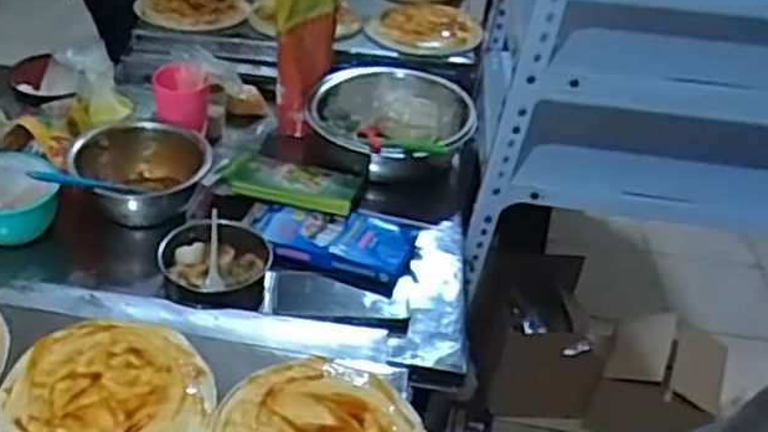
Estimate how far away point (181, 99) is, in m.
1.17
